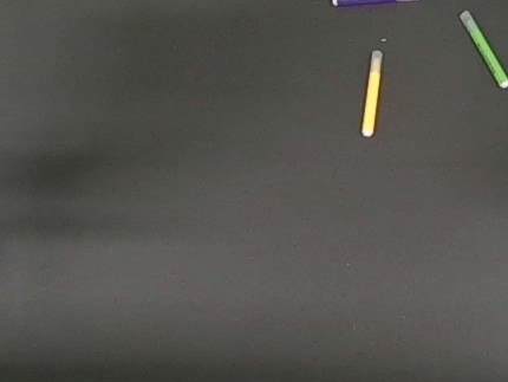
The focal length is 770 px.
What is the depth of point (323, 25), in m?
1.17
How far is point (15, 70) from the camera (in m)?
1.17
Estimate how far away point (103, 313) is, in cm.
103.2
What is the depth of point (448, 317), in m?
1.01
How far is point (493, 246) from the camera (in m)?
1.04
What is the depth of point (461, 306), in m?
1.02
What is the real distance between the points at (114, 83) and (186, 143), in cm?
15.0
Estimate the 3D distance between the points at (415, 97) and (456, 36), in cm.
11.9
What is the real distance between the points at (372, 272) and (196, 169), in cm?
28.9
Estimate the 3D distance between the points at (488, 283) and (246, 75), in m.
0.46
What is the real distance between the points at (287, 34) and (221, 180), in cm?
24.5
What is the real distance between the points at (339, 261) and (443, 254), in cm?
14.1
